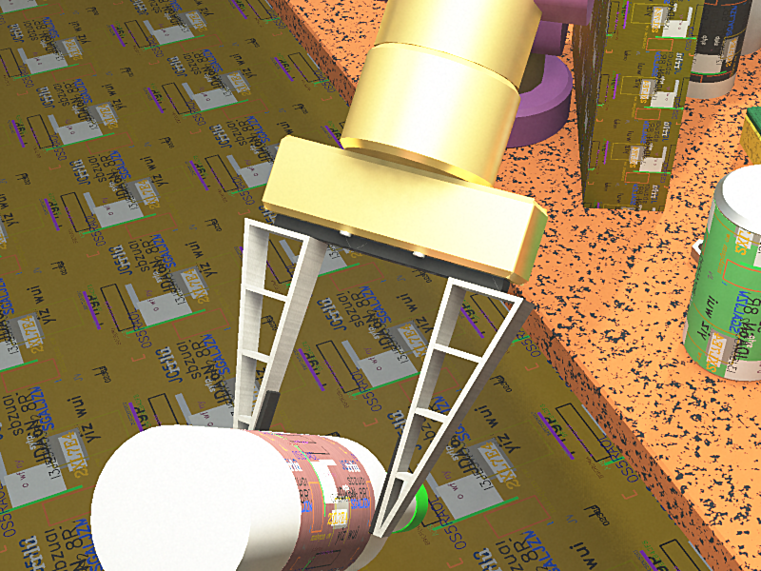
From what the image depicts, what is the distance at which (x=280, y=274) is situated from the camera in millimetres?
2140

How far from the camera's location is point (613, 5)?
0.780m

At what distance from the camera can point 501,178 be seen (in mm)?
916

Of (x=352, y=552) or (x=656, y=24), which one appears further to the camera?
(x=656, y=24)

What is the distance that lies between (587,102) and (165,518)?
572 mm

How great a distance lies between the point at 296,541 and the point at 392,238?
13.5cm

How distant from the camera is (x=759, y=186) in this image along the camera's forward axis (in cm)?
70.8

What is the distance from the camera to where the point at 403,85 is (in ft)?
1.614

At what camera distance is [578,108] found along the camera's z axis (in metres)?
0.960

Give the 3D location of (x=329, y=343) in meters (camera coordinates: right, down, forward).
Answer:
(-0.083, 0.093, 2.014)

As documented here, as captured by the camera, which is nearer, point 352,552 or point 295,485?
point 295,485

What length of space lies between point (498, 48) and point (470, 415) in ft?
4.700

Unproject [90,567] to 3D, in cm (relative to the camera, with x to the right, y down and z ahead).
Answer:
(-39.5, 38.5, 169.1)

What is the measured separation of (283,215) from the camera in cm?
53.5

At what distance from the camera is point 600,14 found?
2.738ft

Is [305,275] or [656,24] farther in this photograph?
[656,24]

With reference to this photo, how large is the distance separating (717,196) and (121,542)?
0.425m
